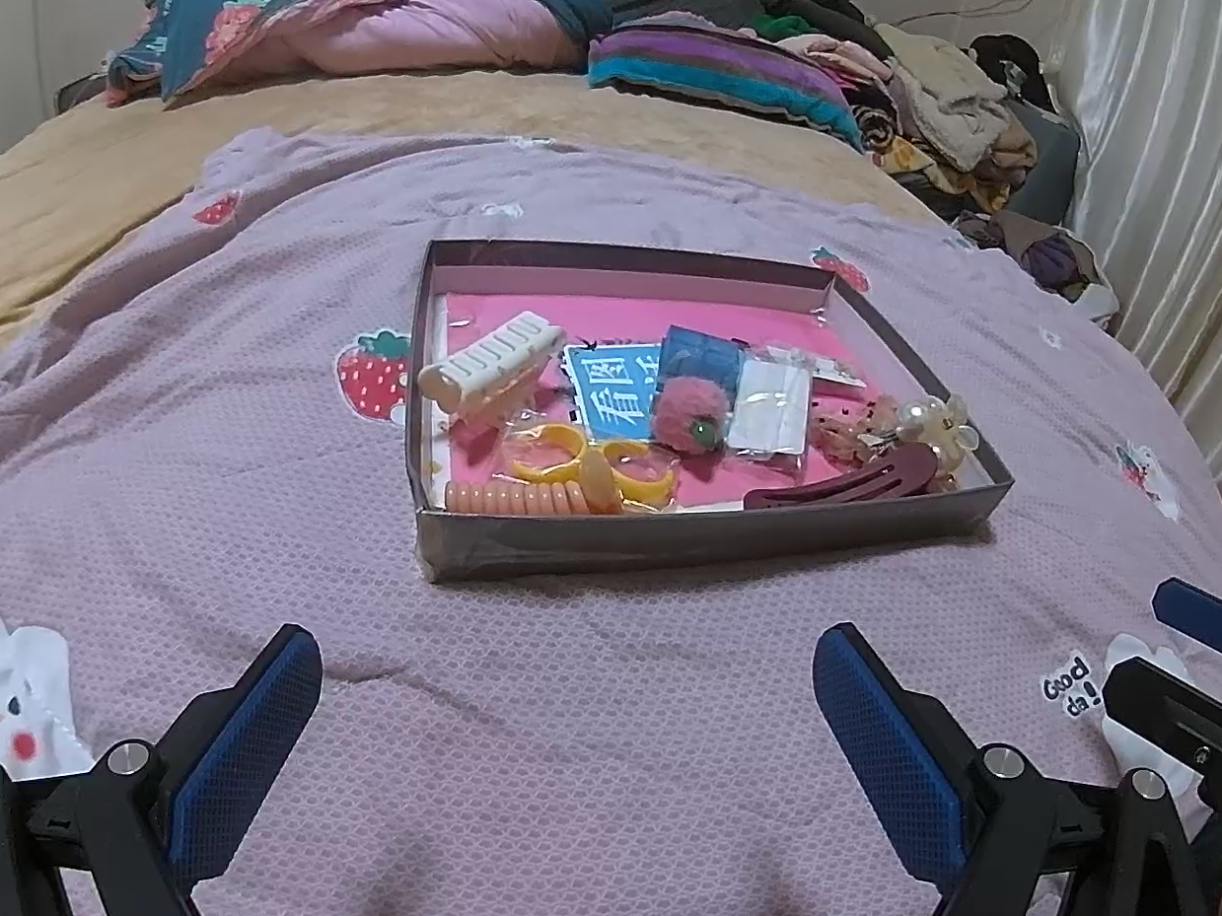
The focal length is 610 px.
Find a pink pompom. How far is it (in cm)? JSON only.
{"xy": [687, 401], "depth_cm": 27.5}
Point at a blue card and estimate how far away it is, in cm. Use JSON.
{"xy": [615, 379], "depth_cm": 33.0}
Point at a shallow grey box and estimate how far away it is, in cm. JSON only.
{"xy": [463, 547], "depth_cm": 21.5}
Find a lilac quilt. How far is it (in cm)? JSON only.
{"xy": [566, 837], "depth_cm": 16.5}
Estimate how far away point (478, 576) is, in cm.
22.8
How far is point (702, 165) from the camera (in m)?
0.71
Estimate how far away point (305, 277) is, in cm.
35.4
